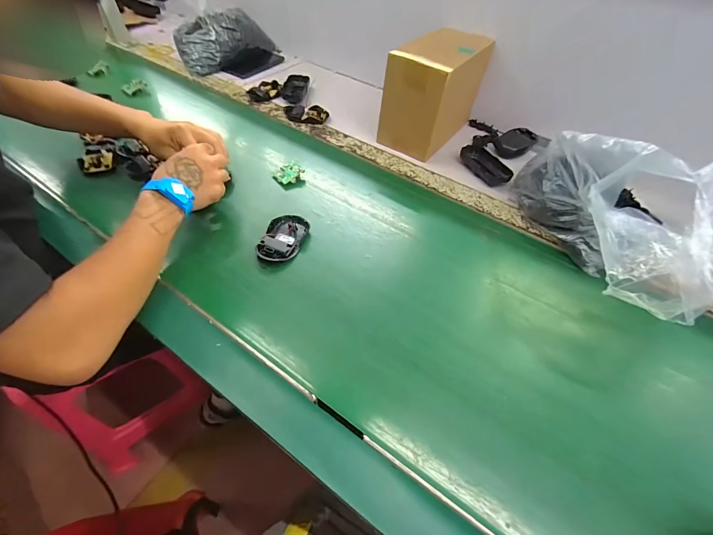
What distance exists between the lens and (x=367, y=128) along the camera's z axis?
28.07 inches

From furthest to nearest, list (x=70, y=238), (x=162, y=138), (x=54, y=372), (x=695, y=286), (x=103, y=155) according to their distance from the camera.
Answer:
(x=103, y=155), (x=162, y=138), (x=70, y=238), (x=695, y=286), (x=54, y=372)

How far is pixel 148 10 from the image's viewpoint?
1.11 meters

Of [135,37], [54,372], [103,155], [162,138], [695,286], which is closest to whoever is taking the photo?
[54,372]

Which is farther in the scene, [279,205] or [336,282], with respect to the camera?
[279,205]

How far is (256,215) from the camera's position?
53.9cm

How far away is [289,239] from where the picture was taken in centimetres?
49.7

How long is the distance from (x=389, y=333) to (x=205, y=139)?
43.5 cm

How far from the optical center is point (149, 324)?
15.79 inches

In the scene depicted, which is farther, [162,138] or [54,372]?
[162,138]

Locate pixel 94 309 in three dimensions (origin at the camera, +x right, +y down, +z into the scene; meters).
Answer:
(-0.267, 0.042, 0.334)

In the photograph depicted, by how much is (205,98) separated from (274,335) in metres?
0.64

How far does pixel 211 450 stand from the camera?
101.6 cm

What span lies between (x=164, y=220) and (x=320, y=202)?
0.24 meters

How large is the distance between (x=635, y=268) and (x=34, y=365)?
66.3cm

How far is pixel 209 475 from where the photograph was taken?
993 millimetres

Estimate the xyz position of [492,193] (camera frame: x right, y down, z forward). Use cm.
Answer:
(25.3, -13.7, 61.1)

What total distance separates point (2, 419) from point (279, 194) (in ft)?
2.99

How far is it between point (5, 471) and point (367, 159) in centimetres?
113.2

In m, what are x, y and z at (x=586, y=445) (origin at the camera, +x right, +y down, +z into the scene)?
(0.248, 0.192, 0.354)

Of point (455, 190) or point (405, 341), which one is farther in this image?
point (455, 190)

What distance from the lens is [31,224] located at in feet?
1.51

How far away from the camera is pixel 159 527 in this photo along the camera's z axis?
28.31 inches
